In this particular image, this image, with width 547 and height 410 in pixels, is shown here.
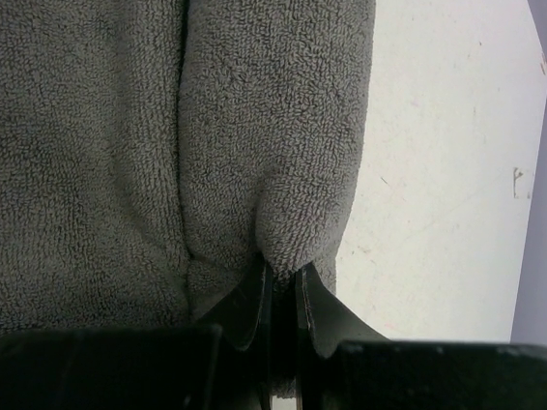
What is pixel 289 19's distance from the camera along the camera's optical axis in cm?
12.0

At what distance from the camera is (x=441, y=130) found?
1.194 ft

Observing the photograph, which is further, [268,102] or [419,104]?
[419,104]

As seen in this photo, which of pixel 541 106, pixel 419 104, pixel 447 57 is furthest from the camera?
pixel 541 106

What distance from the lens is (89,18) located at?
13.6cm

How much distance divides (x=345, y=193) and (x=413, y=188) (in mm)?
224

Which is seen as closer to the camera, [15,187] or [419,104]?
[15,187]

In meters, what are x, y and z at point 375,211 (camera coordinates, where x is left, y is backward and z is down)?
(-0.078, -0.287, 0.005)

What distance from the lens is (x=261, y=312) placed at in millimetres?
89

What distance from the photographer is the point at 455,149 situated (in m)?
0.39

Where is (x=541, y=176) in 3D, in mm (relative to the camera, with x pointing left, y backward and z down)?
(-463, -635, -50)

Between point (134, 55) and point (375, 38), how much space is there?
20.9 centimetres

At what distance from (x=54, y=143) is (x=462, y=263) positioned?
399 mm

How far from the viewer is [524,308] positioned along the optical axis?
22.24 inches

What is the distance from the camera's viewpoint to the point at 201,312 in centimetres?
14.0

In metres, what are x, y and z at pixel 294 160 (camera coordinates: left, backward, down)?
(-0.007, -0.123, -0.014)

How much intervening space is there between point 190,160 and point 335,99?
53mm

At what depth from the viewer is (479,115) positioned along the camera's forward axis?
0.43 m

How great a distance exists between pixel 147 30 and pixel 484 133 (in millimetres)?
427

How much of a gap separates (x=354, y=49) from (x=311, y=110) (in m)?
0.02

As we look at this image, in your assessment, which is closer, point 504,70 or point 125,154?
point 125,154

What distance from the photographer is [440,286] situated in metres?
0.37

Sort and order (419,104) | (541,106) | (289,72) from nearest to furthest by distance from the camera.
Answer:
(289,72)
(419,104)
(541,106)
